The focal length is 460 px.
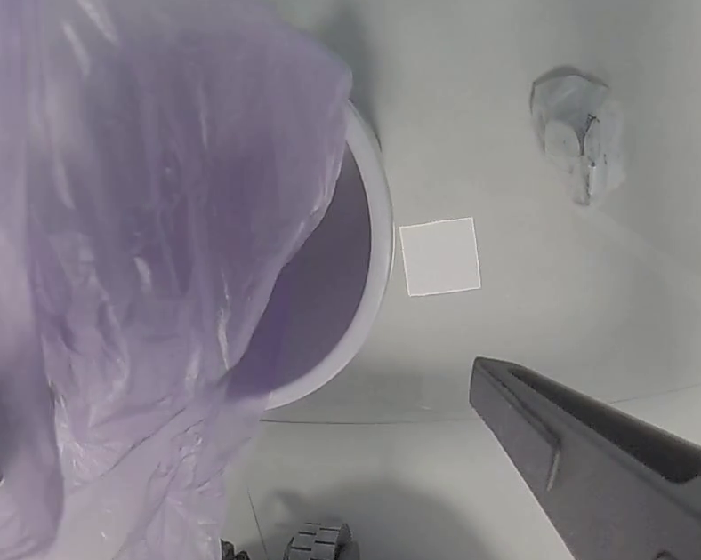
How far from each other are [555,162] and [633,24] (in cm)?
16.2

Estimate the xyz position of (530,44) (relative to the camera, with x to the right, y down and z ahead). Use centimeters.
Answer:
(17.3, -20.4, 37.8)

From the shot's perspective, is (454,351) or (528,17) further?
(454,351)

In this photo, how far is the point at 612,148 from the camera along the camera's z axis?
353 millimetres

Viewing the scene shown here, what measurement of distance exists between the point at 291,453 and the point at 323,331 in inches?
15.42

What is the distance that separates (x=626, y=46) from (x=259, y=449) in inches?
24.11

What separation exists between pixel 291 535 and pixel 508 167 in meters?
0.575

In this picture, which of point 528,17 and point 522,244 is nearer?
point 528,17

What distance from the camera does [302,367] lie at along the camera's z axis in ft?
0.837

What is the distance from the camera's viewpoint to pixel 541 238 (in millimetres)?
443

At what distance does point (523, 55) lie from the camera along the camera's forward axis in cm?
38.2

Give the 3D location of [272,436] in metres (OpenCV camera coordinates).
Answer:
(-0.093, 0.200, 0.585)

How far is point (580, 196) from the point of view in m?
0.349

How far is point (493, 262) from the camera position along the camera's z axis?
1.504ft

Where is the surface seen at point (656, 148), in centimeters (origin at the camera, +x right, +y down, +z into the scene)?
(29.7, -10.8, 39.6)

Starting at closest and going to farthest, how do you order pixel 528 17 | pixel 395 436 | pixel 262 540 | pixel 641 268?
pixel 528 17 < pixel 641 268 < pixel 395 436 < pixel 262 540

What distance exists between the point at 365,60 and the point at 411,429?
0.406 m

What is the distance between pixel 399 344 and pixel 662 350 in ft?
0.927

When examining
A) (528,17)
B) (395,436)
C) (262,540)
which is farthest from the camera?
(262,540)

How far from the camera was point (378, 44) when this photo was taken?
1.294 feet

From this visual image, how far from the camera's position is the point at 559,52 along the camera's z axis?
1.236 ft

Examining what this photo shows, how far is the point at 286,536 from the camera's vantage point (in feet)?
2.163

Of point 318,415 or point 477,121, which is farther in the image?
point 318,415
